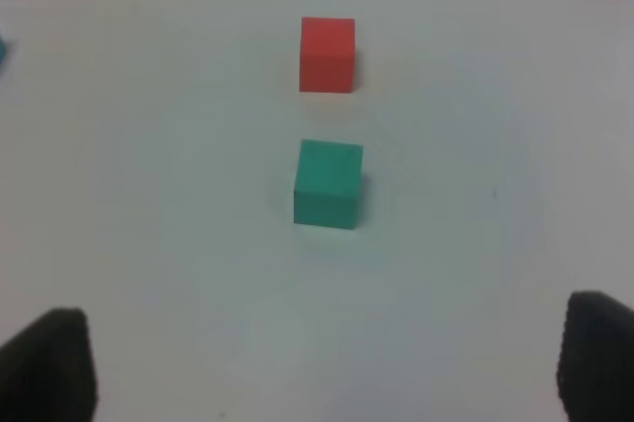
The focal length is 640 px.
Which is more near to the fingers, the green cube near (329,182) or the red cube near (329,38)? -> The green cube
